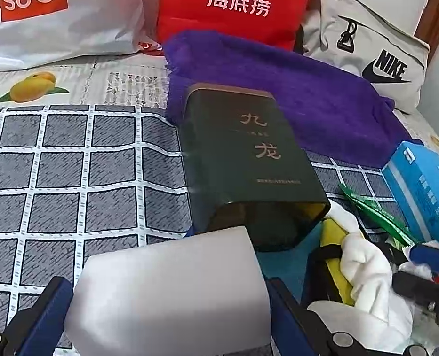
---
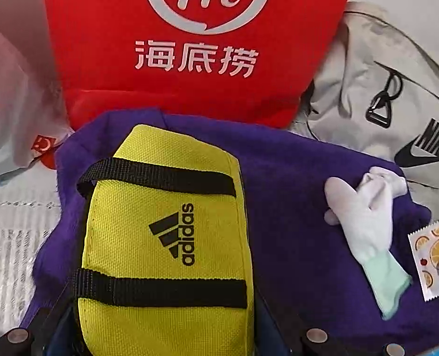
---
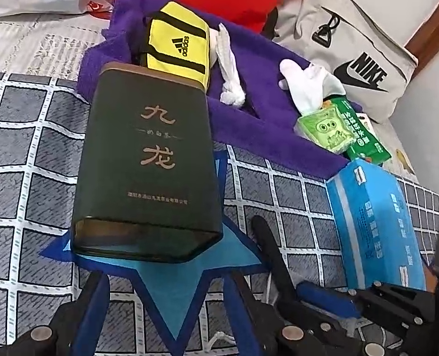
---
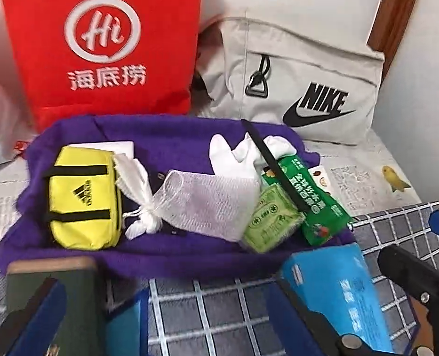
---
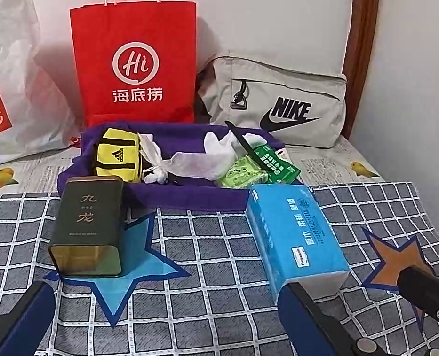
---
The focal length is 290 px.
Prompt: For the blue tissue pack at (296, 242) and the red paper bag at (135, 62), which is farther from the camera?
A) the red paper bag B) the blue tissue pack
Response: A

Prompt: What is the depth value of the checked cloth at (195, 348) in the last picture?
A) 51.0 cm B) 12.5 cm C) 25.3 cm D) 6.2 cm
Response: C

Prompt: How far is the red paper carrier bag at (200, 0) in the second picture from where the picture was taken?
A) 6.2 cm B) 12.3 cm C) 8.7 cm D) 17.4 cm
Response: D

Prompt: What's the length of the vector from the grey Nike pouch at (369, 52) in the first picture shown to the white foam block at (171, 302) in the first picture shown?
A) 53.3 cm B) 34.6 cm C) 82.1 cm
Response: A

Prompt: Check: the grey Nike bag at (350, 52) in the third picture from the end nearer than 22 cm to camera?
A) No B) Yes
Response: A

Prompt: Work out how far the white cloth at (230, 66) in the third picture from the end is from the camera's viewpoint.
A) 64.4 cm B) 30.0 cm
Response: B

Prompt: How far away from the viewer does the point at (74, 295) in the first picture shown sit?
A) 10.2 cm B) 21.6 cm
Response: A

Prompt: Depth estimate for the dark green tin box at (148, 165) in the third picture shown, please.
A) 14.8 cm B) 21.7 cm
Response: A

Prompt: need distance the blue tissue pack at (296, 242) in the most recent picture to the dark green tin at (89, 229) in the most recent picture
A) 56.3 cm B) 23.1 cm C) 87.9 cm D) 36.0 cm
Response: B

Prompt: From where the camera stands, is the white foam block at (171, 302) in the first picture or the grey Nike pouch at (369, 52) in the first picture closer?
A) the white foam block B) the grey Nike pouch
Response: A

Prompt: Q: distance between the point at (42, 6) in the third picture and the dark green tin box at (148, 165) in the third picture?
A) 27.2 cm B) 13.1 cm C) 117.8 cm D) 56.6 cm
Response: A

